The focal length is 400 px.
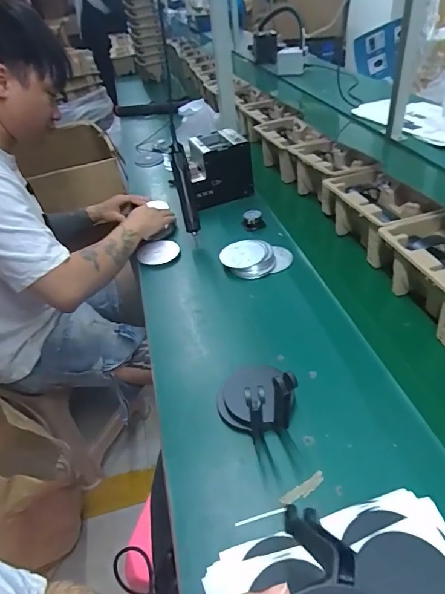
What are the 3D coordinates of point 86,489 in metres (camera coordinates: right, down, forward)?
(-0.430, 0.609, 1.269)

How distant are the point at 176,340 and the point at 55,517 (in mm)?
612

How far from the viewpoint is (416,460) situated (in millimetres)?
483

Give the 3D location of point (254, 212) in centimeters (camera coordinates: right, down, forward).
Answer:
(7.7, -20.1, 94.8)

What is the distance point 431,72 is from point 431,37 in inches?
7.14

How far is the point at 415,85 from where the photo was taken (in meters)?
2.35

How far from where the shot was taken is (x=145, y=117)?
1.83m

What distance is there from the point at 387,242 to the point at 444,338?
0.632 feet

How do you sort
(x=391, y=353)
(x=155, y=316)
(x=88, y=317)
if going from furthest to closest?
(x=88, y=317) → (x=155, y=316) → (x=391, y=353)

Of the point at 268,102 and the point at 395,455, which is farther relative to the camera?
the point at 268,102

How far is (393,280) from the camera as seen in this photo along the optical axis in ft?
2.41

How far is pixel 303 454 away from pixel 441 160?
1.19 meters

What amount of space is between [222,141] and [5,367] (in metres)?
0.76

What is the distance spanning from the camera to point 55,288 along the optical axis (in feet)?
2.43

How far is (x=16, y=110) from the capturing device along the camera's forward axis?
81.2 cm

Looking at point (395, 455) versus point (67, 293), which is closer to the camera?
point (395, 455)

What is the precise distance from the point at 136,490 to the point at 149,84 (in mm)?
2293

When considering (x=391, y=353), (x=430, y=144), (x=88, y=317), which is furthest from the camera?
(x=430, y=144)

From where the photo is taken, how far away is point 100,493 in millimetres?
1268

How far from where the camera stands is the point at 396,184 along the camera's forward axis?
84.5 centimetres

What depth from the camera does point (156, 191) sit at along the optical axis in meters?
1.16

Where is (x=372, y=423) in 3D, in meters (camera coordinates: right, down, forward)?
(0.199, 0.169, 0.533)

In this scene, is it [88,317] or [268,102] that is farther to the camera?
[268,102]
